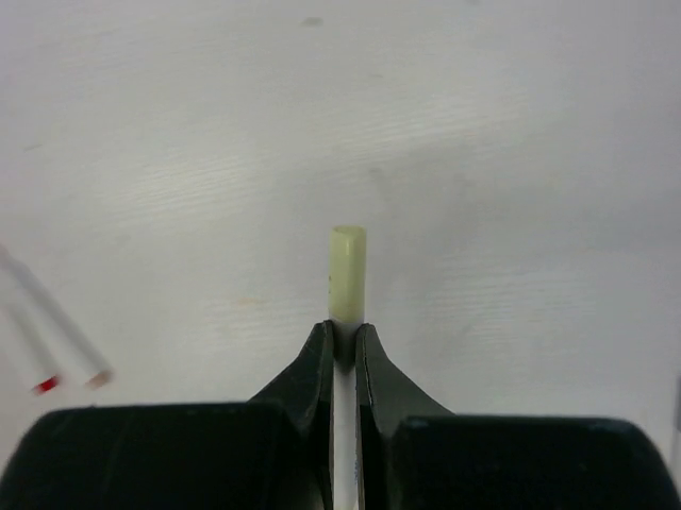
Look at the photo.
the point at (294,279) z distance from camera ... 0.237 metres
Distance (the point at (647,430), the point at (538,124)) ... 0.174 metres
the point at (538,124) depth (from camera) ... 0.200 metres
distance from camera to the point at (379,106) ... 0.210 metres
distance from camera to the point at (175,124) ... 0.228 metres
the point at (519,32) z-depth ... 0.193 metres
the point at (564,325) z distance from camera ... 0.219 metres
